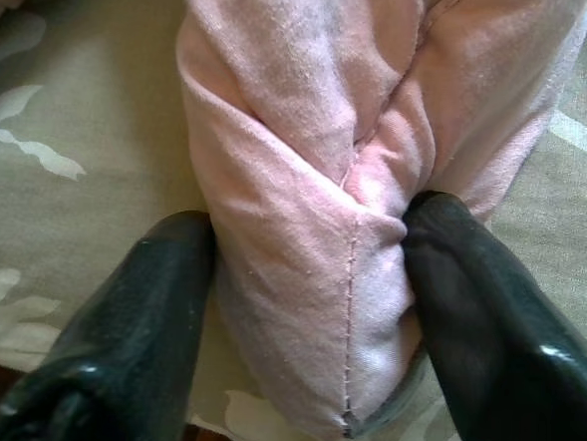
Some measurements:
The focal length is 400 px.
Input: Is the point at column 325, row 233 more distant from the camera than 3 cm? Write 1 for yes and 0 for no.
Output: 1
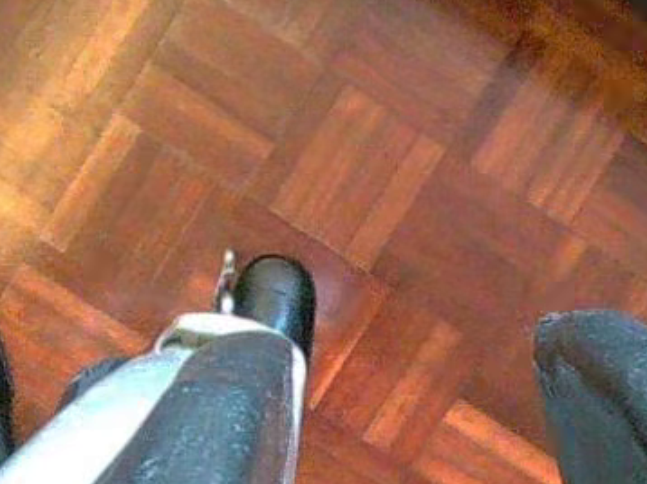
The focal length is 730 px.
Input: Is the point at column 597, row 143 more distant from the camera than 50 cm? Write 1 for yes and 0 for no.
Output: 1
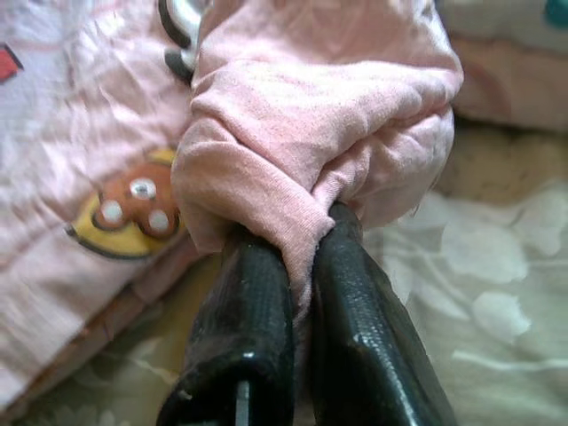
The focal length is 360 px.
Input: Is the point at column 25, row 367 more distant from the camera than 8.9 cm? Write 1 for yes and 0 for no.
Output: 1
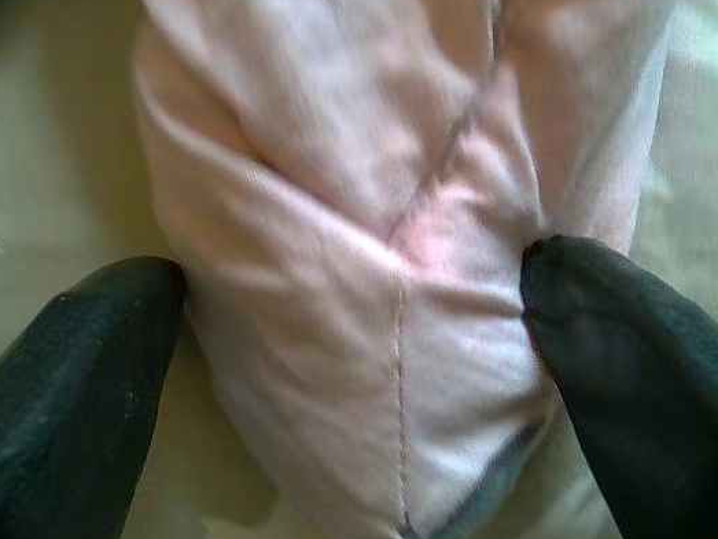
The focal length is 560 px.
Input: Is the point at column 569, row 125 more distant from the camera than 15 cm? Write 1 for yes and 0 for no.
Output: 0
